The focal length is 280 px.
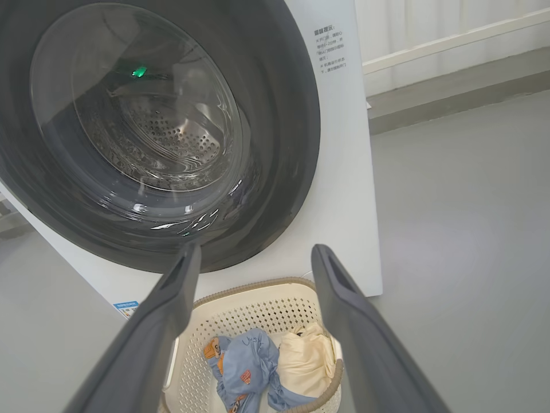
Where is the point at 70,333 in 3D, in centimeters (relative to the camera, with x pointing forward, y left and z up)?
(74.8, 61.1, -37.7)

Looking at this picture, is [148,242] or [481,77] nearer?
[148,242]

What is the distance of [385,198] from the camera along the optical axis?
85.7cm

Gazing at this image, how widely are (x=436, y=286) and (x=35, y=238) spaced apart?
72.69 inches

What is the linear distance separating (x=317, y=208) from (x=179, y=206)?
23.2cm

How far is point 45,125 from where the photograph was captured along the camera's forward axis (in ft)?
1.241

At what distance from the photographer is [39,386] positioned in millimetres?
618

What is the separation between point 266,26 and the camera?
0.909 ft

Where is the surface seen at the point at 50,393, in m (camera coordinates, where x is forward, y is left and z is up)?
(0.597, 0.558, -0.463)

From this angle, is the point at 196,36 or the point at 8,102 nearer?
the point at 196,36

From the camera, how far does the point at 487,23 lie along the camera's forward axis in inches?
45.04

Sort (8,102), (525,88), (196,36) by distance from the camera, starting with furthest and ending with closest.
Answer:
(525,88) > (8,102) > (196,36)

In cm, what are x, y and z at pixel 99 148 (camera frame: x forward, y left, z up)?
(44.5, 28.9, 9.7)

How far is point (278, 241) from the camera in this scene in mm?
488

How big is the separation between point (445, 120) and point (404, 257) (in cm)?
71.7

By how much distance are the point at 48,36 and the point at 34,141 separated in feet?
0.490

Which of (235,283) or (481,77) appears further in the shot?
(481,77)

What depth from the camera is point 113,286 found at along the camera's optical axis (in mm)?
558

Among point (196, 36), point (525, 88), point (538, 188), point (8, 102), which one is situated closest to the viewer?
point (196, 36)

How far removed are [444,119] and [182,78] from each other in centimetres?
108.8

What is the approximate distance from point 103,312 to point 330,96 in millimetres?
850

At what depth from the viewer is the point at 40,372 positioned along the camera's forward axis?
656mm

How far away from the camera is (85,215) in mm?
435
